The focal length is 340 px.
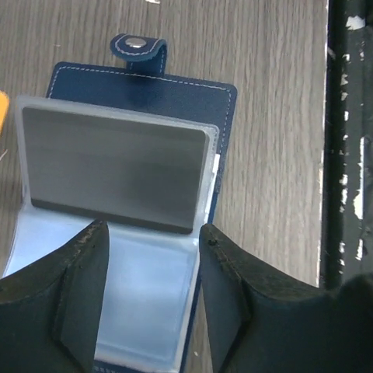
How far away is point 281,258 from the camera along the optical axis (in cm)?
17.5

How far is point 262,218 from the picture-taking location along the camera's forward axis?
17.7 centimetres

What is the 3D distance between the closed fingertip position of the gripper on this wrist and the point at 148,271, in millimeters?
37

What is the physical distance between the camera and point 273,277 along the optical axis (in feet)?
0.28

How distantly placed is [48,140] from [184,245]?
86 mm

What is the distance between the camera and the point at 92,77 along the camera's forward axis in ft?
0.61

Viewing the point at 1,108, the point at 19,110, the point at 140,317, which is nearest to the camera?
the point at 1,108

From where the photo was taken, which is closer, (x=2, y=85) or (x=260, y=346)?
(x=260, y=346)

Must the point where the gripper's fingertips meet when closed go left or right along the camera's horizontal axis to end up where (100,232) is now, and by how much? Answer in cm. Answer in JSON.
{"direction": "left", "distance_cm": 1.8}

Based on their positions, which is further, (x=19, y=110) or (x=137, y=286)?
(x=137, y=286)

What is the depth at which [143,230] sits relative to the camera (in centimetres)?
17.7

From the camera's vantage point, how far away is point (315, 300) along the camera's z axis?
4.3 cm

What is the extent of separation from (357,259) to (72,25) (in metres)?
0.20

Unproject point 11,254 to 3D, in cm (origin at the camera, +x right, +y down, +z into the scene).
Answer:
(-9.2, 3.6, 16.9)

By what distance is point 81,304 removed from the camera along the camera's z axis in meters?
0.09

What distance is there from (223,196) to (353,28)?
0.374ft

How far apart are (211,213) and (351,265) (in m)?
0.07

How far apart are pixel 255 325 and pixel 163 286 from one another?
115mm

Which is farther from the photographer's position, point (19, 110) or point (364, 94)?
point (364, 94)

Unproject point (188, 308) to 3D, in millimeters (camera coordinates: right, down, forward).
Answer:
(1, 63, 173)

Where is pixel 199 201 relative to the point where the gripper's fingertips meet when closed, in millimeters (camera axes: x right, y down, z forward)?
(21, -12, 20)

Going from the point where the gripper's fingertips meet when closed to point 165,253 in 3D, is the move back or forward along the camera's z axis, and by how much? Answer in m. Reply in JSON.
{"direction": "forward", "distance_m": 0.027}

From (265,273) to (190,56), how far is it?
0.457 ft

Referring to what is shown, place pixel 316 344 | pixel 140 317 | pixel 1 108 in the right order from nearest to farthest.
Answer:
pixel 316 344 < pixel 1 108 < pixel 140 317

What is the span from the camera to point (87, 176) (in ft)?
0.54

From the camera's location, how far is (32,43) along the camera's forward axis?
7.54 inches

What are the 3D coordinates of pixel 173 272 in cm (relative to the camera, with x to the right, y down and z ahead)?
(-0.7, 4.5, 17.5)
